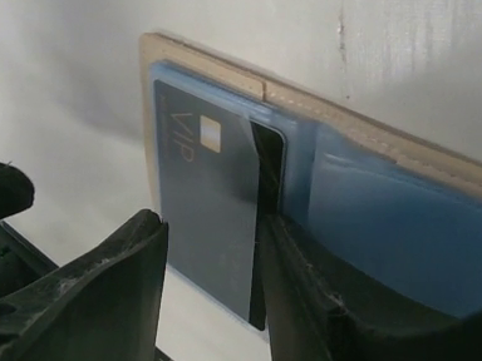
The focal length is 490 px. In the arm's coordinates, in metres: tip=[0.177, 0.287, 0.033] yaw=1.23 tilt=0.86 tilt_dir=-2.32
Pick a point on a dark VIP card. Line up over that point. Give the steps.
Dark VIP card: pixel (217, 187)
Where the gripper would land: (248, 199)
Error right in the image: about -0.014 m
Error up in the image: about -0.003 m
Image right, in the arm's axes = (cos(yaw), sin(yaw)) = (cos(1.23), sin(1.23)) = (0.334, 0.942)
Image up, in the arm's axes = (-sin(yaw), cos(yaw)) = (-0.942, 0.334)
Move = error right * image right + error up * image up = -0.014 * (0.334, 0.942) + (-0.003) * (-0.942, 0.334) = (-0.002, -0.014) m
New position = tip + move = (0.177, 0.287) + (-0.002, -0.014) = (0.175, 0.273) m
Length of the move = sqrt((-0.002)^2 + (-0.014)^2) = 0.014 m
Lined up already (within 0.02 m)? 0.014 < 0.02, so yes
